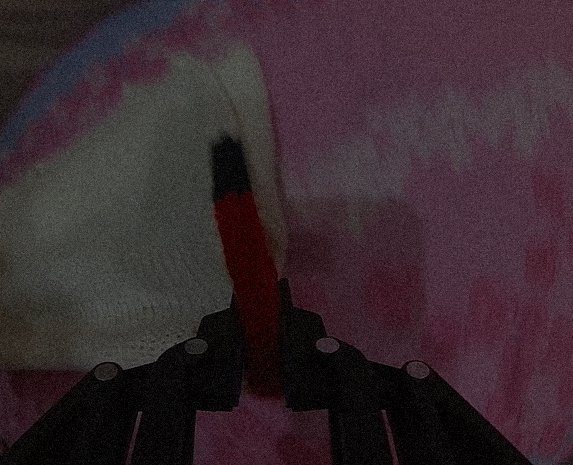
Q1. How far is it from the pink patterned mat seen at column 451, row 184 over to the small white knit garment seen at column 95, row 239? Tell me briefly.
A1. It comes to 272 mm.

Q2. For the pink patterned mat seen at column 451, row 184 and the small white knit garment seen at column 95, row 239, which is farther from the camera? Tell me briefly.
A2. The small white knit garment is farther.

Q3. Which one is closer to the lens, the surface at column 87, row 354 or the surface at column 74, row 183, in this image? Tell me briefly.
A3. The surface at column 87, row 354.

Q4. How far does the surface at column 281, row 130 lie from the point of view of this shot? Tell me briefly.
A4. About 211 mm from the camera.

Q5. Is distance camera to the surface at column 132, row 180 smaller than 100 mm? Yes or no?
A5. no

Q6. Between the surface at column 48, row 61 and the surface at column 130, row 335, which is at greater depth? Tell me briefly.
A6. Farther: the surface at column 48, row 61

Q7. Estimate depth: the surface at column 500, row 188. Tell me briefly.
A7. About 158 mm.

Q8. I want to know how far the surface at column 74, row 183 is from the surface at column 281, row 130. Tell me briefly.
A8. About 224 mm, straight-line.

